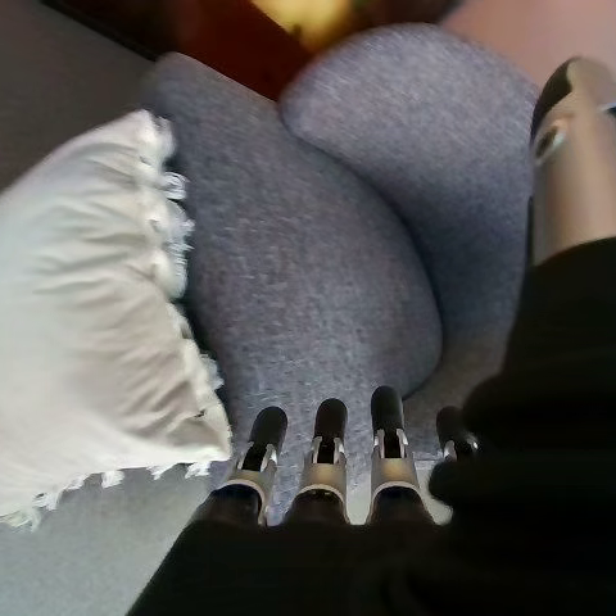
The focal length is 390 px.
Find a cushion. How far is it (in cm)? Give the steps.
Position in the image: (66, 347)
Edge pixels: (35, 165), (93, 474)
Size in the image = √((93 - 35)² + (474 - 165)²) = 314 px
True size ≈ 32.8 cm
Distance from the camera = focal length · true size / size in the image = 390 · 32.8 / 314 = 40.7 cm
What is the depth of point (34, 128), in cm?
77.0
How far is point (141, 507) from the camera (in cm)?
66.6
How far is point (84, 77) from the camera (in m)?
0.89
